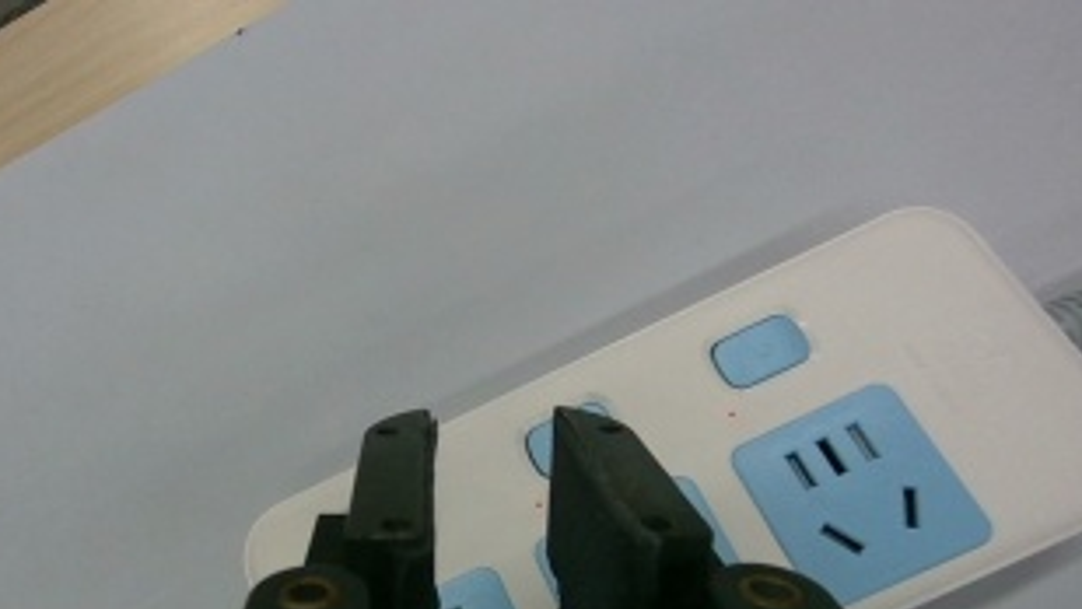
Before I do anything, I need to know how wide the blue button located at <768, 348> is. 0.5 in.
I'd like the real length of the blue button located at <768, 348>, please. 0.7 in.
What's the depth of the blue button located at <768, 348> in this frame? 6.0 in.
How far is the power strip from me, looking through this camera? 5.7 in.
